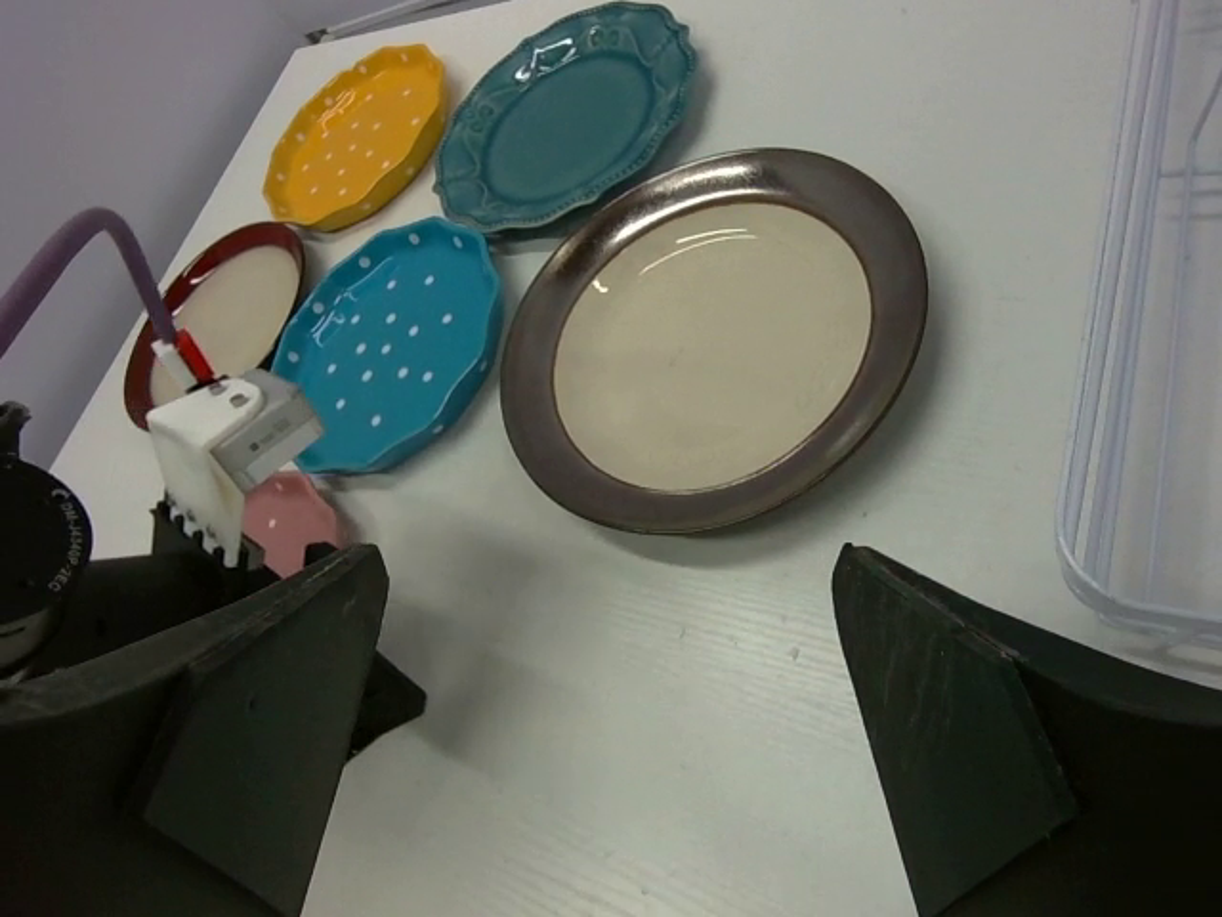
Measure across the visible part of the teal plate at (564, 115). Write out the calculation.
Real size ≈ 20.2 cm
Edges: (441, 202), (688, 34)
Size in pixels = √((688 − 441)² + (202 − 34)²) = 299 px
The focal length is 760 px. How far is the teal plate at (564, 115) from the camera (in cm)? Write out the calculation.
Distance from the camera = focal length × real size ÷ size in pixels = 760 × 20.2 ÷ 299 = 51.3 cm
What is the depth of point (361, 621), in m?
0.137
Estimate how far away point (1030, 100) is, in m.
0.375
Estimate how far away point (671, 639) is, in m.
0.343
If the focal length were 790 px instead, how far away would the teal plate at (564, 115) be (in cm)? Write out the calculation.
Distance from the camera = focal length × real size ÷ size in pixels = 790 × 20.2 ÷ 299 = 53.4 cm
